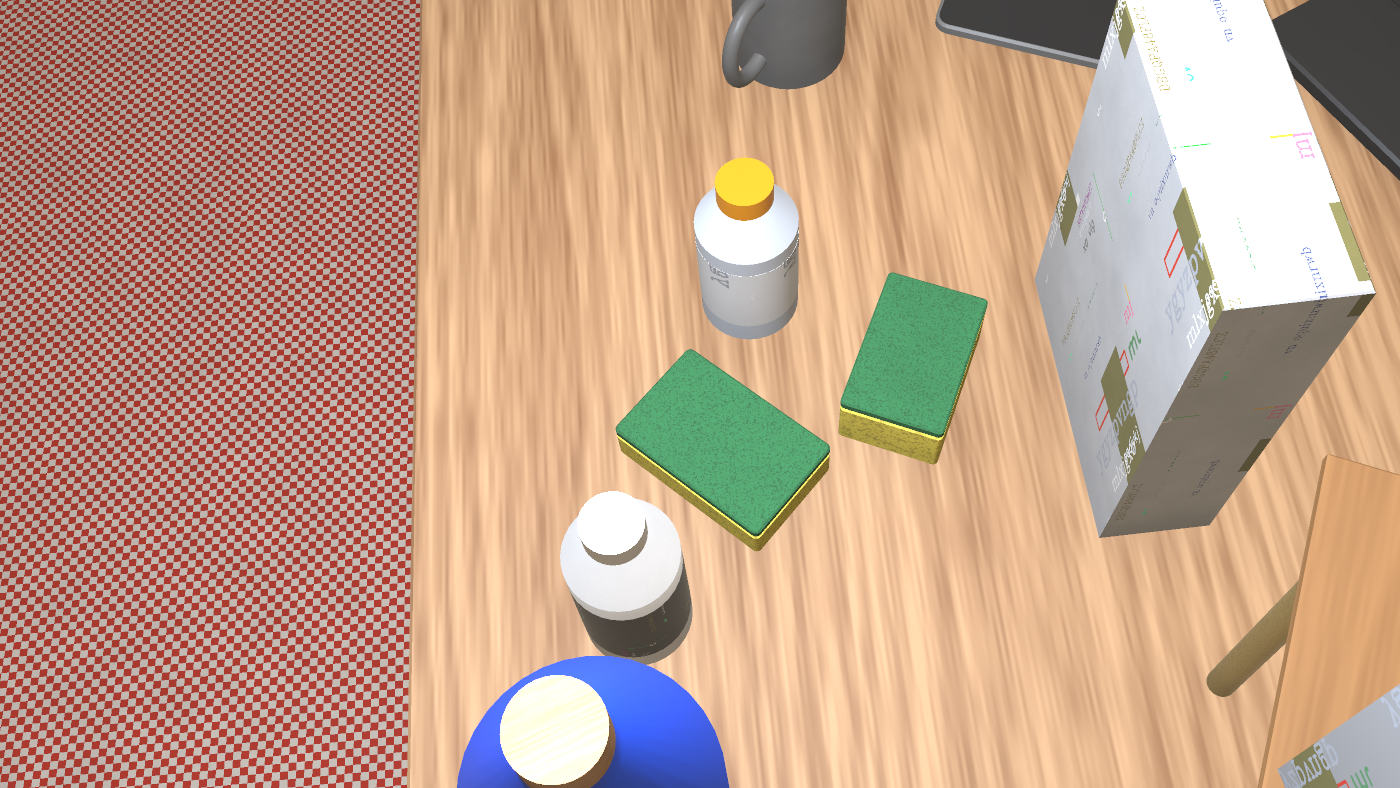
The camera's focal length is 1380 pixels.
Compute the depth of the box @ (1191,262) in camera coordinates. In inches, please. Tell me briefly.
Around 21.3 inches.
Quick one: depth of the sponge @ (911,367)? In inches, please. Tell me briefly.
Maybe 28.6 inches.
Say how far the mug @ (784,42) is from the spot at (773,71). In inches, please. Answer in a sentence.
My estimate is 1.1 inches.
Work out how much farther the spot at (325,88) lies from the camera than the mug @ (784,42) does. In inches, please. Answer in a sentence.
The spot at (325,88) sits 48.3 inches further back.
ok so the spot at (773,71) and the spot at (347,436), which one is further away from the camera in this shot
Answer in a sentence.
The spot at (347,436) is further away.
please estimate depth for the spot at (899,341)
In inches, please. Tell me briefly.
Roughly 28.9 inches from the viewpoint.
